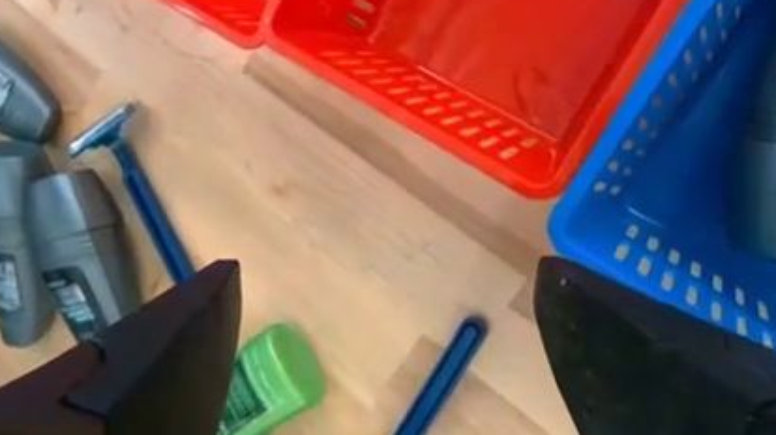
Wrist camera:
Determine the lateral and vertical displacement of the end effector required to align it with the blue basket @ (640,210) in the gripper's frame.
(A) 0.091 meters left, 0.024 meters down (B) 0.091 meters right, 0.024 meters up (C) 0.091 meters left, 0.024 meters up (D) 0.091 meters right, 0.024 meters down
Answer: (D)
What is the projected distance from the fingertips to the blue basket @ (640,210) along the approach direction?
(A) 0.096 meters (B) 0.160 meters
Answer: (A)
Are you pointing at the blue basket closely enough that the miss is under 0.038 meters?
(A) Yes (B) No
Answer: (B)
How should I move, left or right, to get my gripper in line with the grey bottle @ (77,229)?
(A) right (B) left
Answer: (B)
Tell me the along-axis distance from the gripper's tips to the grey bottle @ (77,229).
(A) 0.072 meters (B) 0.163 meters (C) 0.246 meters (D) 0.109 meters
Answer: (B)
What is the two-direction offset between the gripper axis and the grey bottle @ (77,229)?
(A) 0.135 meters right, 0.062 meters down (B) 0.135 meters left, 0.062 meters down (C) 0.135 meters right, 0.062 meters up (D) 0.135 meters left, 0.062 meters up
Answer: (B)
